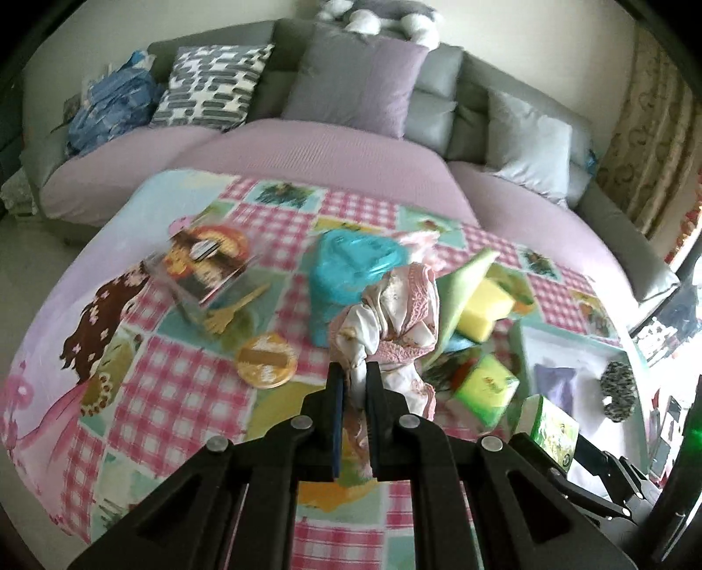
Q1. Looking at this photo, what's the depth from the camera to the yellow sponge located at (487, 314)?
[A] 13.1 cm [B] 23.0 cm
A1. [B]

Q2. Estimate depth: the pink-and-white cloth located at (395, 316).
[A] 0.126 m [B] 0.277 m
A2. [A]

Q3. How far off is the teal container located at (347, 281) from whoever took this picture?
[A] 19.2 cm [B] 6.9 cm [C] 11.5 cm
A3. [A]

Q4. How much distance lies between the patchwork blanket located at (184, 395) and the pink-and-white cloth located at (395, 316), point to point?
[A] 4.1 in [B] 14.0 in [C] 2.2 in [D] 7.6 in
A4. [D]

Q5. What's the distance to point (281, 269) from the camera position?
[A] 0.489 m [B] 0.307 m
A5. [B]

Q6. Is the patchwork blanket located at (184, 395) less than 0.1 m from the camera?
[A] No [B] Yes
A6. [A]

